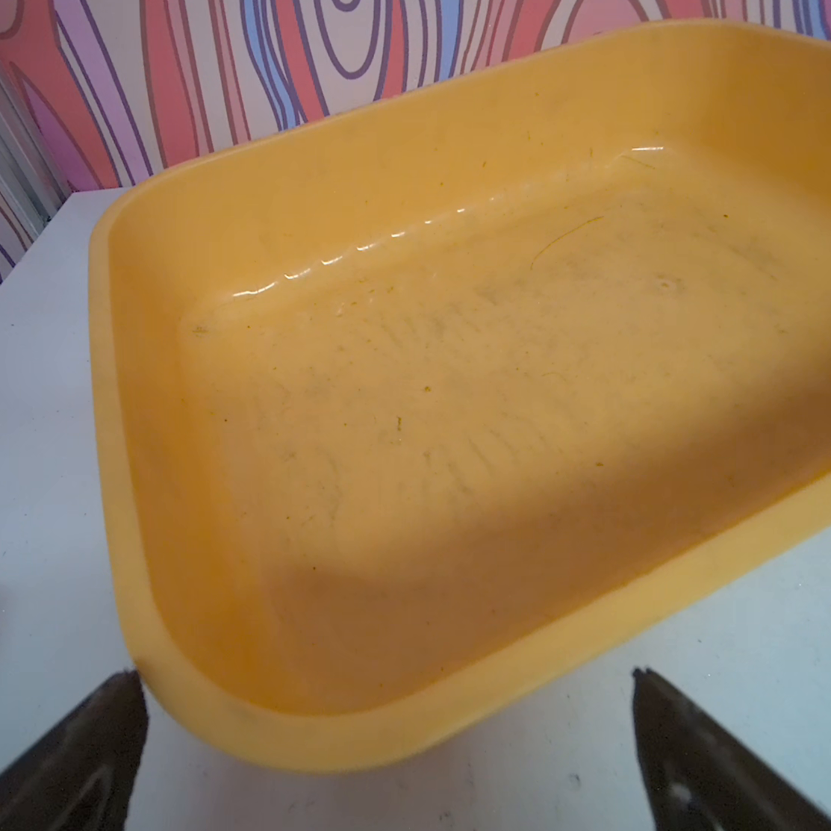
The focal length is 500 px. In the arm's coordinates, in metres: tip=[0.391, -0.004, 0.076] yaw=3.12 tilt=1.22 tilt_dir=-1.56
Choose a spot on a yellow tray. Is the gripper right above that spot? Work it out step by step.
Yellow tray: pixel (524, 338)
Spot straight below the gripper: (378, 701)
Gap right in the image ≈ 0.065 m
Gap up in the image ≈ 0.155 m
Image right, in the arm's axes = (cos(yaw), sin(yaw)) = (cos(3.12), sin(3.12)) = (-1.000, 0.022)
Image up, in the arm's axes = (-sin(yaw), cos(yaw)) = (-0.022, -1.000)
Move = gap right * image right + gap up * image up = 0.065 * (-1.000, 0.022) + 0.155 * (-0.022, -1.000) = (-0.068, -0.154) m
Goal = tip + move = (0.391, -0.004) + (-0.068, -0.154) = (0.323, -0.158) m
Length of the move = sqrt((-0.068)^2 + (-0.154)^2) = 0.168 m
Lined up (within 0.02 m)? 0.168 >= 0.02, so no
